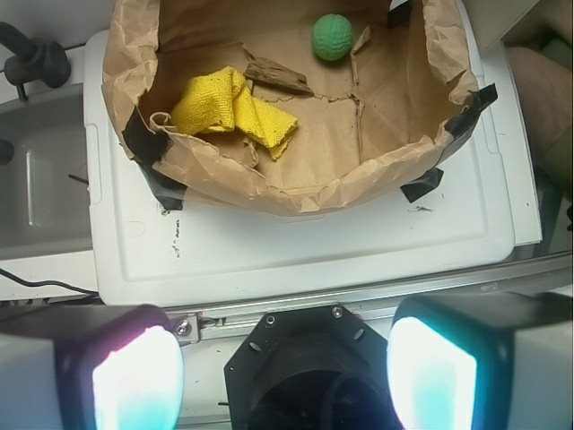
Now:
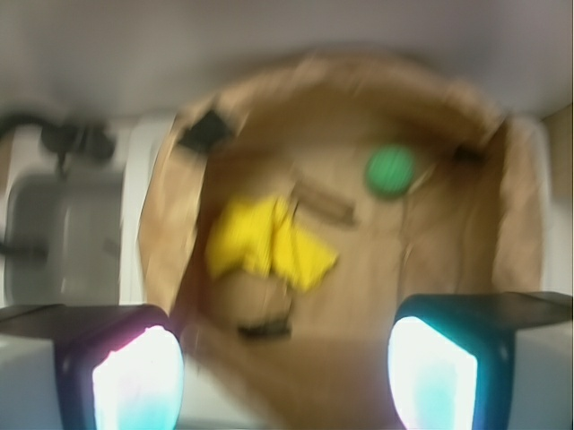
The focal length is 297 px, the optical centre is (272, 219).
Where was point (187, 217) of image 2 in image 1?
[148, 44]
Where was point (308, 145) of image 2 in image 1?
[257, 29]
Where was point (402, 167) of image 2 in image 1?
[341, 26]
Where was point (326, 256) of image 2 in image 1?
[286, 120]
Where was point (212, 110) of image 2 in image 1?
out of view
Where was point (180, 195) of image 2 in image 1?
[139, 26]
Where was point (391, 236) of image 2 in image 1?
[344, 100]
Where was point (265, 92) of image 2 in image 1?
out of view
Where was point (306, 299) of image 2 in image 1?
[274, 164]
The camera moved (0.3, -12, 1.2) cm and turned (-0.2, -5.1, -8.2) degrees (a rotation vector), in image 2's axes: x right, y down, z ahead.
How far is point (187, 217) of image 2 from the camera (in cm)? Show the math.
In image 1: (148, 44)
Lens distortion: too large to triangulate
Depth by eye: about 17.4 cm
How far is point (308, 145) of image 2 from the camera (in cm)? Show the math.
In image 1: (257, 29)
Lens distortion: too large to triangulate
Depth by eye: about 27.2 cm
